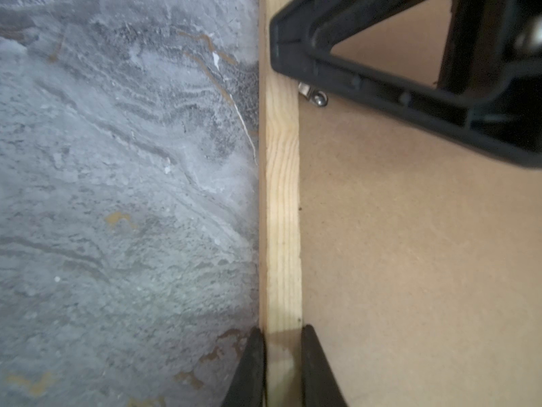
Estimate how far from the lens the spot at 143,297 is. Roughly 9.7 cm
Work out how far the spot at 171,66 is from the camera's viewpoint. Roughly 10.9 cm
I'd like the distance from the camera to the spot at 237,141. Roughly 11.1 cm
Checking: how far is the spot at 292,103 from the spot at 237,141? Roughly 3.0 cm
